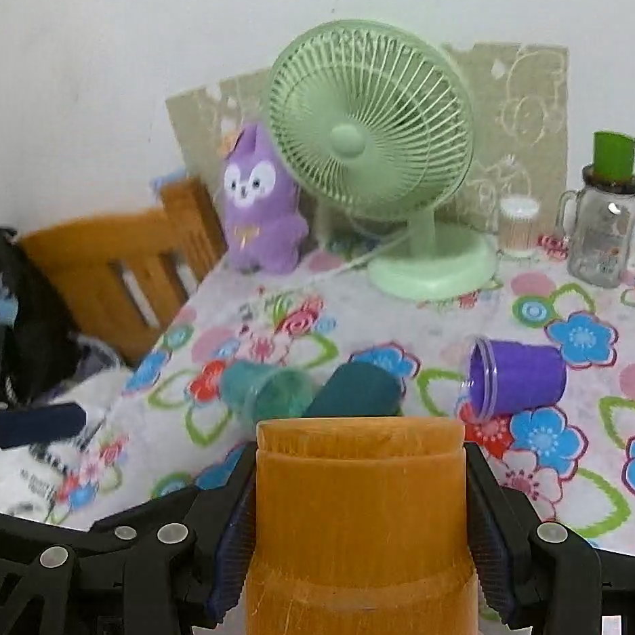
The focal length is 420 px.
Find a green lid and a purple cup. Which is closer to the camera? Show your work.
Green lid: at (615, 150), depth ≈ 35.8 cm
Purple cup: at (509, 376), depth ≈ 31.4 cm
Compare the depths: 31.4 < 35.8
Answer: purple cup
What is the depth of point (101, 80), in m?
0.513
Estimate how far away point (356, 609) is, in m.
0.078
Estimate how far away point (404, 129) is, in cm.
32.1
